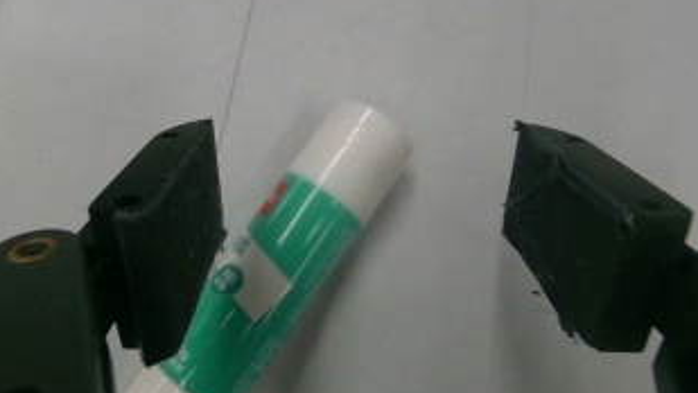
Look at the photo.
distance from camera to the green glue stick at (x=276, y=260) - 117 mm
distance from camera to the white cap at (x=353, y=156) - 123 mm
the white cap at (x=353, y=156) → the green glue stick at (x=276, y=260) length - 32 mm
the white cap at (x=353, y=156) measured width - 24 mm
